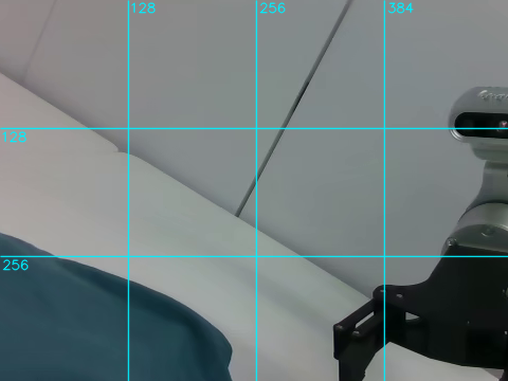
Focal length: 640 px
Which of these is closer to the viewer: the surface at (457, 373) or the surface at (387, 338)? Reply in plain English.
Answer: The surface at (387, 338) is nearer the lens.
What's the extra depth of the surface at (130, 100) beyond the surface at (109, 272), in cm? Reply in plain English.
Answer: By about 39.3 cm.
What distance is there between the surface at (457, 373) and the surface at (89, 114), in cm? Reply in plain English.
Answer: Roughly 60.3 cm.
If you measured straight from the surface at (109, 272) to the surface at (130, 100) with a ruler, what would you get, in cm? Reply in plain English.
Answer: It's about 44.3 cm.
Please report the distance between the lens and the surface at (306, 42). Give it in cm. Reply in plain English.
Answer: About 84.8 cm from the camera.
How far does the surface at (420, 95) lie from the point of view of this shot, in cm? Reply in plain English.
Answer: Somewhere near 81.6 cm.
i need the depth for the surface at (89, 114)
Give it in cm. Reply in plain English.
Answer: The depth is 94.1 cm.
